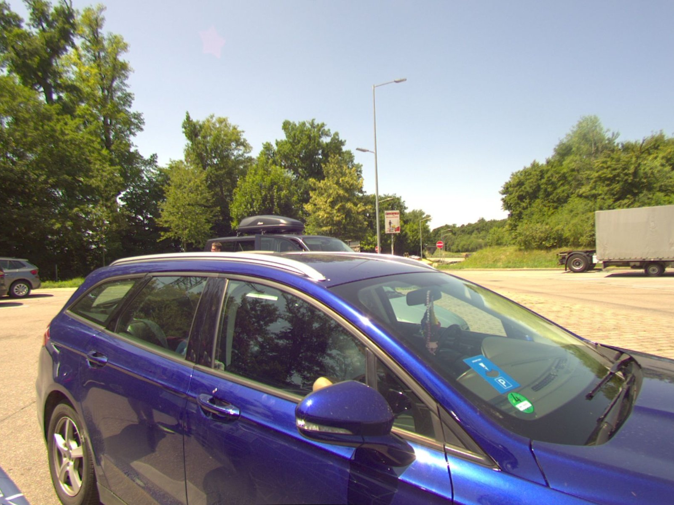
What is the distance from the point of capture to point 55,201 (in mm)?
26951

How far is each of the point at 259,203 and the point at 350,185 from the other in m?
11.5

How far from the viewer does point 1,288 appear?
12.7 m

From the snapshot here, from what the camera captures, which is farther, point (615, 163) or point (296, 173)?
point (296, 173)

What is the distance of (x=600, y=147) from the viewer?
43.4 m

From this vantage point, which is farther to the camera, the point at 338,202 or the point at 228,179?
the point at 228,179

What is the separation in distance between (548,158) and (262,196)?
35825 mm

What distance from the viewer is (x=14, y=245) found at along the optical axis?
2512cm

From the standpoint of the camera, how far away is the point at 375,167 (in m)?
27.3

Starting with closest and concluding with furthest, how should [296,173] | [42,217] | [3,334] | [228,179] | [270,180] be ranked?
[3,334]
[42,217]
[270,180]
[228,179]
[296,173]

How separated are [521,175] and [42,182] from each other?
159ft

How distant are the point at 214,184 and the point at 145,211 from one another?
1045 centimetres

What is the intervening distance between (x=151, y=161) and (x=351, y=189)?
2586cm

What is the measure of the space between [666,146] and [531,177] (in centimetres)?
1170

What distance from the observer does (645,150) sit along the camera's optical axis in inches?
1685

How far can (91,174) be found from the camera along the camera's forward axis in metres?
27.6

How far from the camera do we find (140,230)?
36.7 meters

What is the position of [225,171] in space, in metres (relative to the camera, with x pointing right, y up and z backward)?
(-13.81, 9.72, -50.95)

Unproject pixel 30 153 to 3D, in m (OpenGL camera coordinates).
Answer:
(-21.85, 6.84, -28.74)

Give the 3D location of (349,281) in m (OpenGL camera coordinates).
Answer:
(0.07, -0.17, -2.52)

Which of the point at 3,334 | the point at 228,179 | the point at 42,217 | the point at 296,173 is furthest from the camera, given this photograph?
the point at 296,173

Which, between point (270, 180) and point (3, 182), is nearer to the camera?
point (3, 182)

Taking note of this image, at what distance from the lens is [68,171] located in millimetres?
25831
